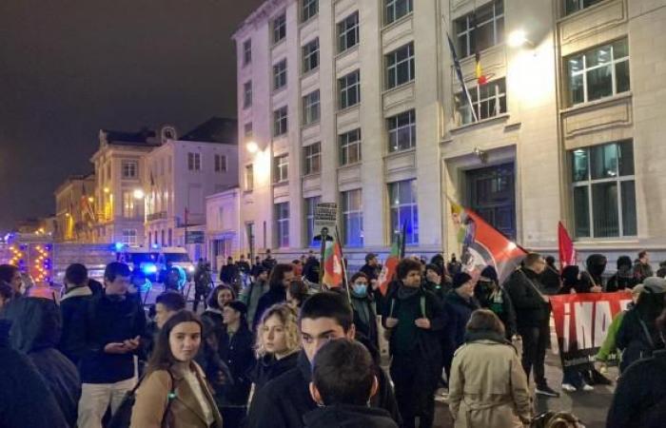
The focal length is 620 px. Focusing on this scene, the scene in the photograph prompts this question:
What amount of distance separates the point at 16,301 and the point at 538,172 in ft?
60.6

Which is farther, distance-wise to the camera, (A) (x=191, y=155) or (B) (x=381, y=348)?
(A) (x=191, y=155)

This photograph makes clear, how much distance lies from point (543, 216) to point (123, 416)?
1863 centimetres

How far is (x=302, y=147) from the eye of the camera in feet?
117

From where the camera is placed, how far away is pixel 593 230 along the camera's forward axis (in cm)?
1909

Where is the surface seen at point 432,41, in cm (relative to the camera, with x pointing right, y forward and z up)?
(405, 2527, 704)

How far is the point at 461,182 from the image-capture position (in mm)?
24453

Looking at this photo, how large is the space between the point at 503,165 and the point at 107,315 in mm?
19196

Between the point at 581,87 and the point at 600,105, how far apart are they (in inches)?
49.0

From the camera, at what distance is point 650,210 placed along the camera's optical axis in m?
17.1

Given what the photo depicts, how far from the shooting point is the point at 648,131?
17250mm

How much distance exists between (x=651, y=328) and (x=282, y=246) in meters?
32.9

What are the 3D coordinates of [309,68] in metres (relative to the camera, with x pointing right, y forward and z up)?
(-1.34, 35.62, 8.40)

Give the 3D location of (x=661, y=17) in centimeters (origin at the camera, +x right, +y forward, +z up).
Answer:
(897, 1691, 536)

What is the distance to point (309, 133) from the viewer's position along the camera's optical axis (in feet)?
115

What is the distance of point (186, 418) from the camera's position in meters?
3.36

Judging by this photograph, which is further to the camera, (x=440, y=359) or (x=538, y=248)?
(x=538, y=248)

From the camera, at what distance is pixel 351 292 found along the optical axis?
8.17m

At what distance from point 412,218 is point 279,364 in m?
23.6

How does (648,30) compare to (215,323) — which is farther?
(648,30)

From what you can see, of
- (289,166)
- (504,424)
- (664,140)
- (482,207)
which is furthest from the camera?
(289,166)

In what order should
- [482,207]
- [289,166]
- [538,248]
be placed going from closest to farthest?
[538,248] → [482,207] → [289,166]

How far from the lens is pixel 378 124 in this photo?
1131 inches
